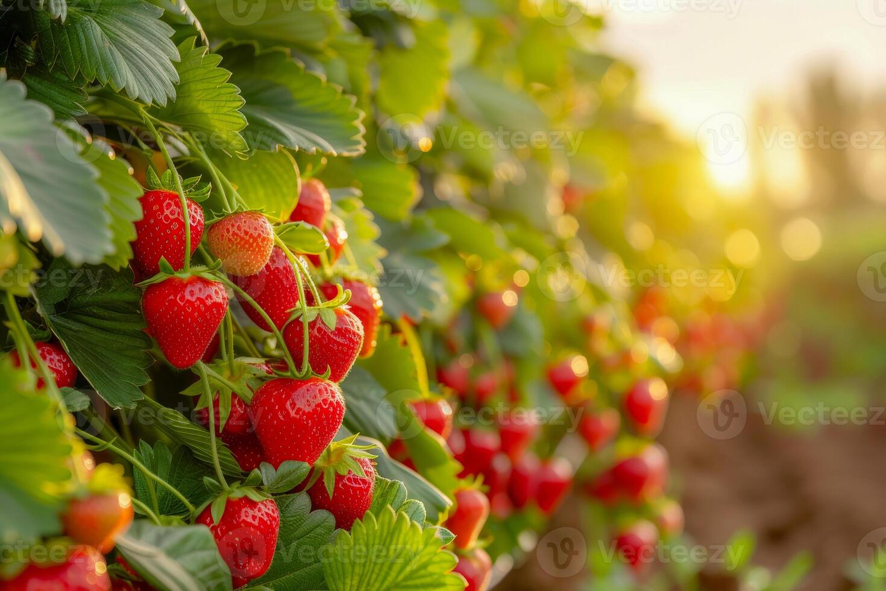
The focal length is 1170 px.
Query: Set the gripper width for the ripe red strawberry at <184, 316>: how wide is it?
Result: 0.031 metres
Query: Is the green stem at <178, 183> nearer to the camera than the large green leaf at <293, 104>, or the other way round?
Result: The green stem
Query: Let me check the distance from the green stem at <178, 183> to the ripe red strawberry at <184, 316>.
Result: 0.051 metres
